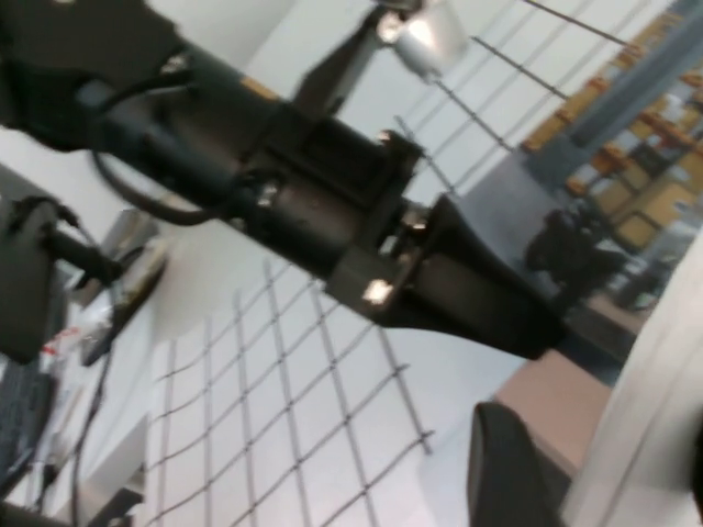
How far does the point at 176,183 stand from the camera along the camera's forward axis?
264mm

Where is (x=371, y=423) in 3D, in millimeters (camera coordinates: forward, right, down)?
(346, 12, 76)

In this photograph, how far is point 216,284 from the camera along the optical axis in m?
0.617

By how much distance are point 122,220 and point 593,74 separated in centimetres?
80.2

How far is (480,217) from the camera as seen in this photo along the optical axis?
364 millimetres

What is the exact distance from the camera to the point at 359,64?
264 mm

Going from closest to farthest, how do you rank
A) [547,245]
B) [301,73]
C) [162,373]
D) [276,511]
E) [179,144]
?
[179,144], [547,245], [276,511], [162,373], [301,73]

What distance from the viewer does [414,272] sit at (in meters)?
0.263

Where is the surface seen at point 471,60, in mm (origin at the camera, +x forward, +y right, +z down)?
(481, 88, -156)

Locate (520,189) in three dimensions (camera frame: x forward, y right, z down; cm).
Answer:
(35.2, 9.0, -4.7)

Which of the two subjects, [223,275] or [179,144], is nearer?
[179,144]

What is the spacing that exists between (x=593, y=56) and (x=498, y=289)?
18.7 centimetres

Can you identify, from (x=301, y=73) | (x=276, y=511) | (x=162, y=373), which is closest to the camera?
(x=276, y=511)

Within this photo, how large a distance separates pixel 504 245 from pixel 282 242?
0.429ft

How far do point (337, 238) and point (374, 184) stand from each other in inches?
0.97

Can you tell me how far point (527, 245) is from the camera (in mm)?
322

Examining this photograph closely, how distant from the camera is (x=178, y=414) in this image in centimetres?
51.6

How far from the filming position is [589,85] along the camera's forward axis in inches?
14.15

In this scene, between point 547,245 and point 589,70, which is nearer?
point 547,245

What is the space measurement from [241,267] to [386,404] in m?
0.283

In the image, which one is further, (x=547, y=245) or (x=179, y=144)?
(x=547, y=245)

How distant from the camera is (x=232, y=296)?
1.872 ft

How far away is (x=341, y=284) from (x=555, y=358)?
0.339ft
